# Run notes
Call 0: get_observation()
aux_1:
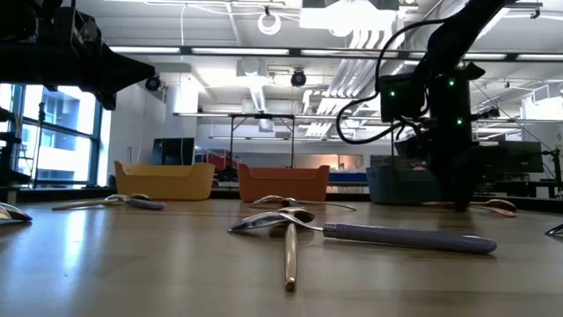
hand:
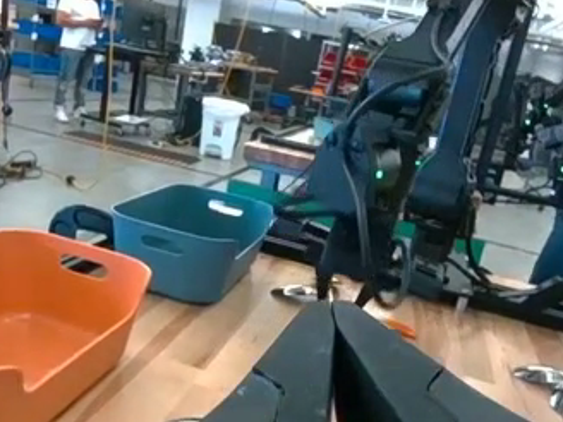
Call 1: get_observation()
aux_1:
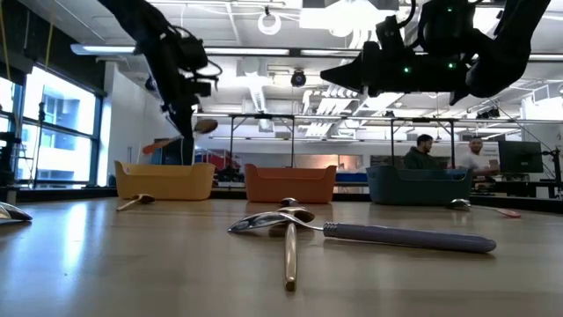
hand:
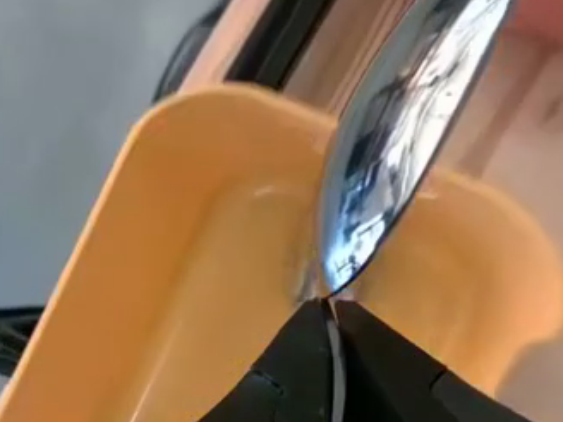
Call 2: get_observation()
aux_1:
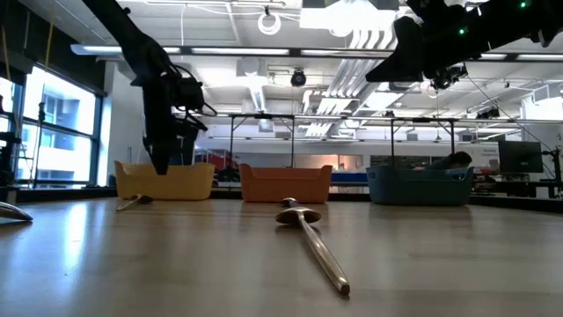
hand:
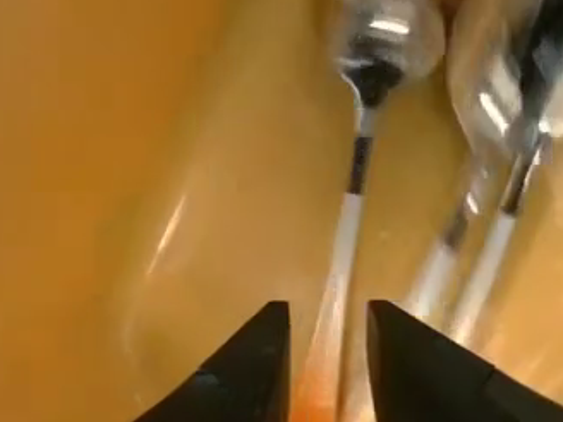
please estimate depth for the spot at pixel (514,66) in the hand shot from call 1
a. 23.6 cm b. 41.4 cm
a
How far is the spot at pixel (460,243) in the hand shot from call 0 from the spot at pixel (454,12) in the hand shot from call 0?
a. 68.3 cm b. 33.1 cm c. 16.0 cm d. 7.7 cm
b
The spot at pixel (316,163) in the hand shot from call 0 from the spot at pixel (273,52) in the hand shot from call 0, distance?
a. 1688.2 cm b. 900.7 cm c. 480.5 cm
c
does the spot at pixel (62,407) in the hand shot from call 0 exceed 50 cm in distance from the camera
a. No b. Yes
a
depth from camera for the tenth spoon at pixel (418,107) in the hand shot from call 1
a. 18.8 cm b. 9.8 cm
b
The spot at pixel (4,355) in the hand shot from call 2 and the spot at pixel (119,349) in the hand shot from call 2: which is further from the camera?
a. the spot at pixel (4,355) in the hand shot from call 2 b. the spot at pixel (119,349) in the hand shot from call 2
b
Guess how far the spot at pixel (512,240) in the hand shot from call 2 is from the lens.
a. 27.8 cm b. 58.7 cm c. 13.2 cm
c
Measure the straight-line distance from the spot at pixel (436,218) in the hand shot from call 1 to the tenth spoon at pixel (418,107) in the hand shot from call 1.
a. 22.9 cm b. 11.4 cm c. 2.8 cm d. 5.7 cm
b
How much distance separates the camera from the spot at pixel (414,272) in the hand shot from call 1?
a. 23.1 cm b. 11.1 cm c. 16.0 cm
a
